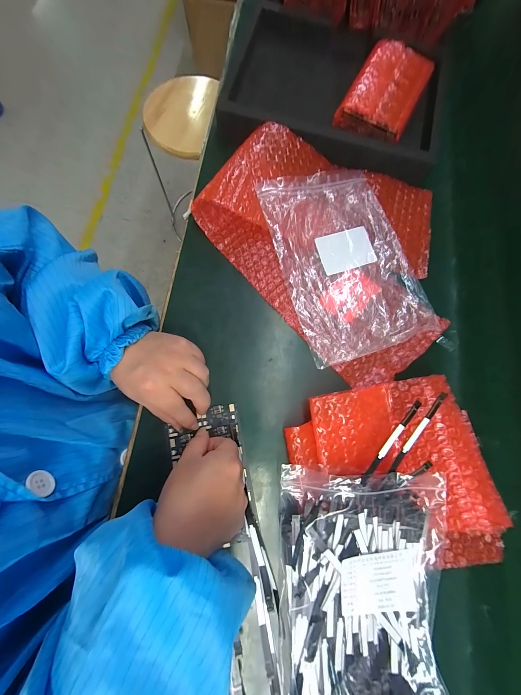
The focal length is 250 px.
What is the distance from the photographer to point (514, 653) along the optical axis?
236 millimetres

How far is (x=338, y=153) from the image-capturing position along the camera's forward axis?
0.34 metres

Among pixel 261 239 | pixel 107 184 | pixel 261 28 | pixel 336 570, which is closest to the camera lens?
pixel 336 570

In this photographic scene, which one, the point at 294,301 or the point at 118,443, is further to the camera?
the point at 294,301

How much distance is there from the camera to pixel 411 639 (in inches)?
9.03

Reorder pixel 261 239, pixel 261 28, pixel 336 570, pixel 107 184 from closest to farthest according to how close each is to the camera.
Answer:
pixel 336 570 → pixel 261 239 → pixel 261 28 → pixel 107 184

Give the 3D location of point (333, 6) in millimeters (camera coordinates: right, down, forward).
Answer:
(112, -524, 389)

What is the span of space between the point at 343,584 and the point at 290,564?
0.05 meters

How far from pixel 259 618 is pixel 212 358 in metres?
0.25

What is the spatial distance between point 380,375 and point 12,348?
342 mm

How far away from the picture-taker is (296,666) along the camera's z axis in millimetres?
224

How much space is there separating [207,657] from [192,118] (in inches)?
42.79

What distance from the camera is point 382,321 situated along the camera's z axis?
0.981 ft

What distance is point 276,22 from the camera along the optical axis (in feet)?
1.27

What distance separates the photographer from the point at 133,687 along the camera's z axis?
12.6 centimetres

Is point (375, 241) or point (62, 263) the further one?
point (375, 241)

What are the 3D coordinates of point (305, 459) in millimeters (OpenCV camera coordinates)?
(45, 111, 251)

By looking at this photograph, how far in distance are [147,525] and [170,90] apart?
1.07m

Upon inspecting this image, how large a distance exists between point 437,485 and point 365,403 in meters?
0.10

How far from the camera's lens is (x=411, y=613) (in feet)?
0.76

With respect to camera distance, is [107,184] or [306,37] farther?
[107,184]

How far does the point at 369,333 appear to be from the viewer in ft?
0.98

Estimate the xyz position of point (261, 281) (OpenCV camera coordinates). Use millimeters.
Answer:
(1, -82, 312)
